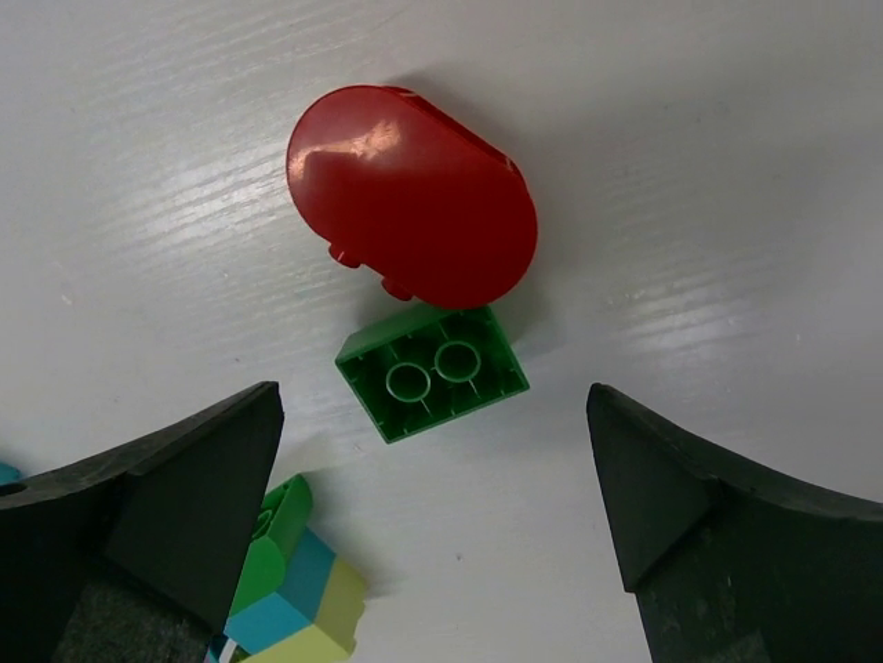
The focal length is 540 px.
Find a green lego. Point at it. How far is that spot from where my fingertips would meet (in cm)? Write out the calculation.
Where the fingertips would meet: at (432, 397), depth ≈ 14.9 cm
Green lego: at (424, 366), depth ≈ 15.5 cm
Forward = object depth - fingertip depth = 15.5 - 14.9 = 0.6 cm
Right of the fingertips ≈ -0.3 cm
Down from the fingertips ≈ -0.8 cm
Straight-line distance = √(forward² + right² + down²) = √(0.6² + (-0.3)² + (-0.8)²) = 1.0 cm
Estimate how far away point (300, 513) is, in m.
0.192
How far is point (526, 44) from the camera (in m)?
0.141
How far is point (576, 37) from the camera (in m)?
0.139
